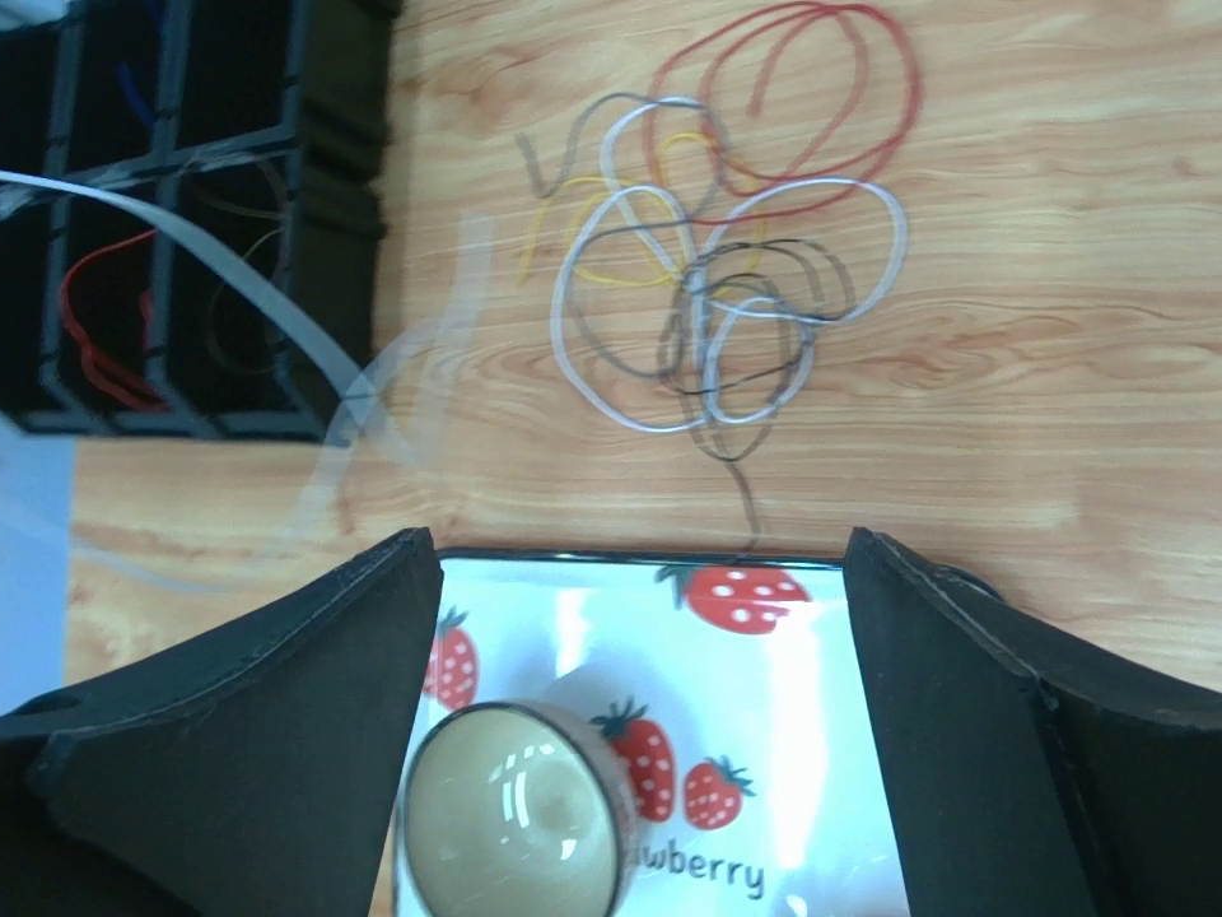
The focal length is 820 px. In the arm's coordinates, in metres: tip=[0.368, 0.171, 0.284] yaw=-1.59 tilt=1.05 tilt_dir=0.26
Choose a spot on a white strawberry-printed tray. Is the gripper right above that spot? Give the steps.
White strawberry-printed tray: pixel (694, 653)
Going straight down, the gripper lands at: (892, 541)
Gap right in the picture ≈ -0.104 m
Gap up in the picture ≈ -0.058 m
Picture right, in the arm's axes = (cos(yaw), sin(yaw)) = (cos(-1.59), sin(-1.59)) = (-0.019, -1.000)
Picture up, in the arm's axes = (-sin(yaw), cos(yaw)) = (1.000, -0.019)
Move = gap right × picture right + gap up × picture up = -0.104 × (-0.019, -1.000) + (-0.058) × (1.000, -0.019) = (-0.056, 0.105) m
Goal = tip + move = (0.368, 0.171) + (-0.056, 0.105) = (0.312, 0.276) m
Length of the move = √((-0.056)² + 0.105²) = 0.119 m
Lined up (within 0.02 m)? 0.119 ≥ 0.02, so no
